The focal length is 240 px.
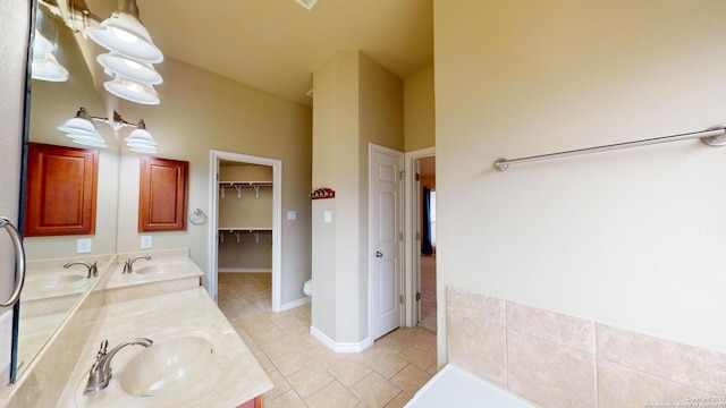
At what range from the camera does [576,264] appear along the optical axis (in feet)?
2.87

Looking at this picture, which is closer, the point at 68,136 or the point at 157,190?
the point at 68,136

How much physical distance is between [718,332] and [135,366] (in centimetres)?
195

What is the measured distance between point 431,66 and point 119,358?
3.16 meters

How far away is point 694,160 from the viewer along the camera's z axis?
688mm

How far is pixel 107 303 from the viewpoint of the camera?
4.97ft

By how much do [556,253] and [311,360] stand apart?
2.10m

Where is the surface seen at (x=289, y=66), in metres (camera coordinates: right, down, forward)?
(-0.80, -1.51, 2.62)

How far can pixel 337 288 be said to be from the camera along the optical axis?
91.6 inches

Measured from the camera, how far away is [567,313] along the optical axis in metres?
0.89

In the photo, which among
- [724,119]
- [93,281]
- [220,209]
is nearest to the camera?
[724,119]

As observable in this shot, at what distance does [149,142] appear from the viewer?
2.06 m

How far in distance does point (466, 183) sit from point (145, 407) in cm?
143

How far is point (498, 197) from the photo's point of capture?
1062 millimetres

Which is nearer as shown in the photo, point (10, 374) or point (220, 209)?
point (10, 374)

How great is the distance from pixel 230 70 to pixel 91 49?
1454mm

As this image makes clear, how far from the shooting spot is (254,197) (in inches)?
201

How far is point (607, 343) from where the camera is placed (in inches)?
31.7

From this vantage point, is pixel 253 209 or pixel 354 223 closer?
pixel 354 223

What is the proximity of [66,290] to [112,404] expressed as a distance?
0.47 meters

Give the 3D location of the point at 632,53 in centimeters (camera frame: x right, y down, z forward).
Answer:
(88, -49, 78)

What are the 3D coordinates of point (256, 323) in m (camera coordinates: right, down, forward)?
(-1.24, 1.40, 2.80)

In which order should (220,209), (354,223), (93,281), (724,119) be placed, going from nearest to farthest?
1. (724,119)
2. (93,281)
3. (354,223)
4. (220,209)
